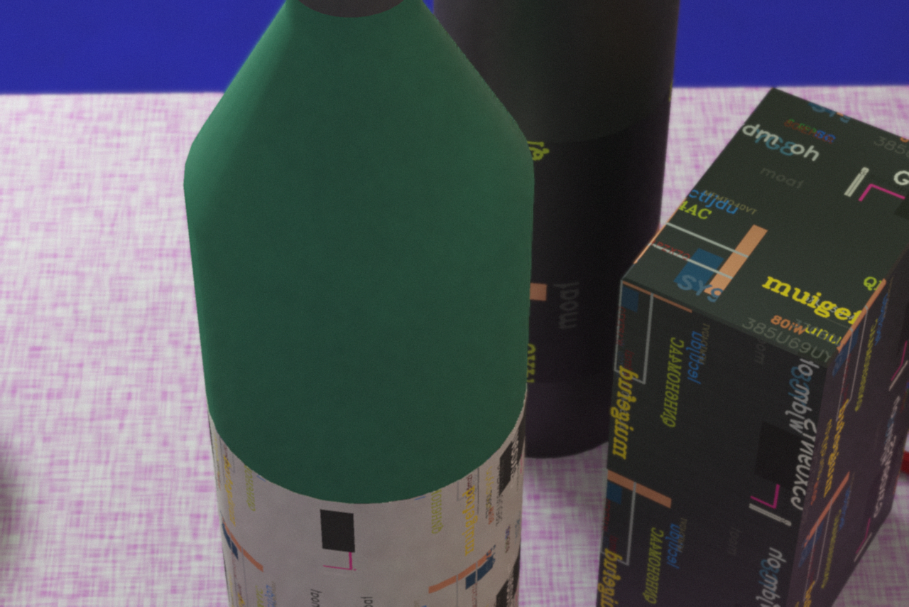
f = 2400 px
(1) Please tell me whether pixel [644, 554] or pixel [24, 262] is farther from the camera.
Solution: Pixel [24, 262].
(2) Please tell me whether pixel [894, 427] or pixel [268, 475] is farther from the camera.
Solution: Pixel [894, 427].
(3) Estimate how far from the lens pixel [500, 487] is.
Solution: 0.655 meters.
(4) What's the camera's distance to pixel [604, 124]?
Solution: 0.730 meters.
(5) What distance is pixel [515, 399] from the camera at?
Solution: 0.639 meters.
